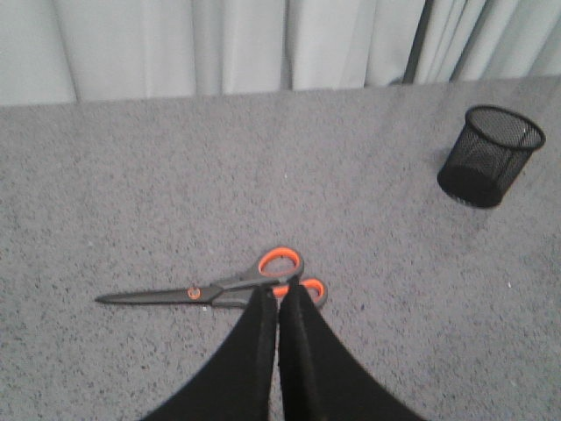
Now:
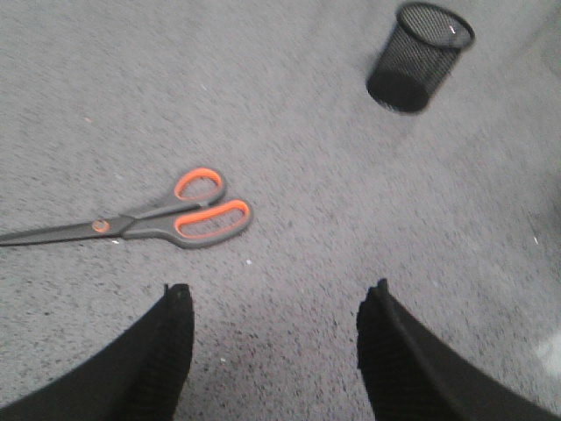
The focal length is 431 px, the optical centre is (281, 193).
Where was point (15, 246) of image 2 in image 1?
[123, 304]
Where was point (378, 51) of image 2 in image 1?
[447, 148]
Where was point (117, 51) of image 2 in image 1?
[216, 144]
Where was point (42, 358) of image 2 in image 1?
[136, 407]
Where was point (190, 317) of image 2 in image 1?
on the gripper
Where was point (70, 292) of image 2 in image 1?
[164, 350]
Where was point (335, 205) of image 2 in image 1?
[407, 292]
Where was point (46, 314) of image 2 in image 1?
[143, 368]
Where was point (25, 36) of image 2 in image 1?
[145, 130]
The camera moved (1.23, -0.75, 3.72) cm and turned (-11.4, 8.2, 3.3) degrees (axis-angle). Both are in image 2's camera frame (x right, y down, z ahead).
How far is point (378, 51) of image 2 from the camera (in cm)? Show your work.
In image 1: (447, 148)
Lens distortion: small
Corrected for the turn = (447, 148) rotated by (11.4, -8.2, -3.3) degrees = (379, 54)
Disparity in y = 54 - 51 = 3 px, too small to triangulate
Estimated depth ~ 58.7 cm
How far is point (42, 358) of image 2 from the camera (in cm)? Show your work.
In image 1: (136, 407)
Lens distortion: small
Corrected for the turn = (136, 407) rotated by (11.4, -8.2, -3.3) degrees = (88, 326)
Disparity in x = 88 - 42 = 46 px
Pixels from centre = 88 - 281 = -193 px
Depth = (focal length * move right - pixels from centre * move ahead) / disparity = (431 * 1.23 - (-193) * 3.72) / 46 = (530.13 - (-717.96)) / 46 = 1248.09 / 46 = 27.1 cm
